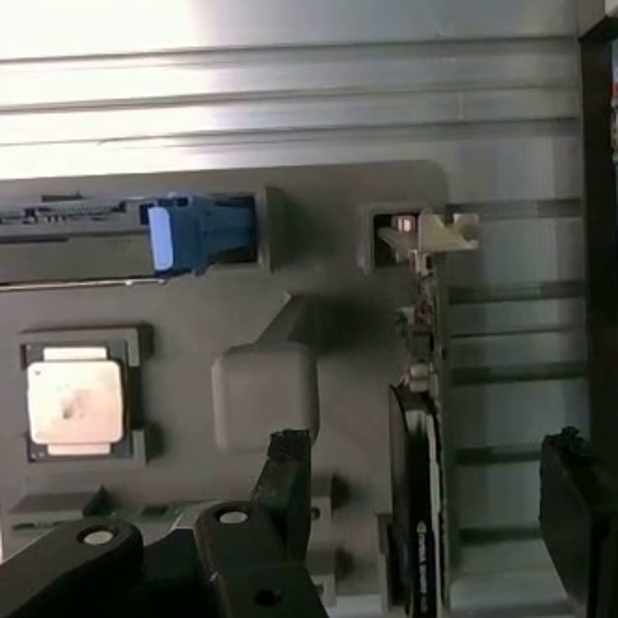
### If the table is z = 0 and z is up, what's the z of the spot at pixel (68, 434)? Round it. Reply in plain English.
Its height is 3 cm.

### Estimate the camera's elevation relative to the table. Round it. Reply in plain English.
It's 35 cm up.

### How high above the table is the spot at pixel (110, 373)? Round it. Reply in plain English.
Its height is 3 cm.

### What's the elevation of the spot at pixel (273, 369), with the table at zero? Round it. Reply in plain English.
Its height is 15 cm.

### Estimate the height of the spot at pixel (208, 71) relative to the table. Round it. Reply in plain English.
It's 0 cm up.

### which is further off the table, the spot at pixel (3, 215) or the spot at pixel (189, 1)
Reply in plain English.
The spot at pixel (3, 215) is higher.

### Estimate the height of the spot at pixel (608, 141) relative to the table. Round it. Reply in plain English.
Its height is 2 cm.

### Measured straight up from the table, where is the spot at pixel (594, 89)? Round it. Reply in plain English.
Its height is 2 cm.

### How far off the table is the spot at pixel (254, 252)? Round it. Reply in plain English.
It's 5 cm up.

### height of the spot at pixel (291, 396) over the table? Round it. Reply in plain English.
Its height is 15 cm.

